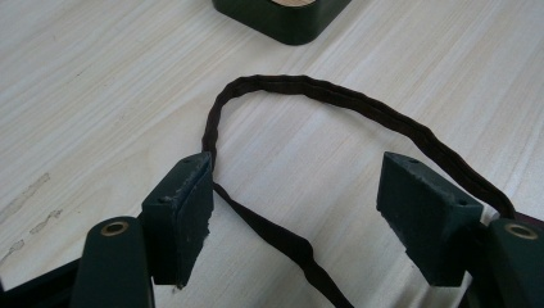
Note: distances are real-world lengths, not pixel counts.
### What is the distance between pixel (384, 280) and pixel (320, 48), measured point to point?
Around 14.7 centimeters.

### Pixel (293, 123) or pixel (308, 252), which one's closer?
It's pixel (308, 252).

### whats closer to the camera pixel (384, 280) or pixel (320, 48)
Pixel (384, 280).

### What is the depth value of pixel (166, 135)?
I'd say 17.2 centimeters.

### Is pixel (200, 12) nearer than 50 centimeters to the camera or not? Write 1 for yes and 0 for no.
1

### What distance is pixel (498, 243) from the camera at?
I'd estimate 6.1 centimeters.

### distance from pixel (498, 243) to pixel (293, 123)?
Around 11.9 centimeters, point to point.

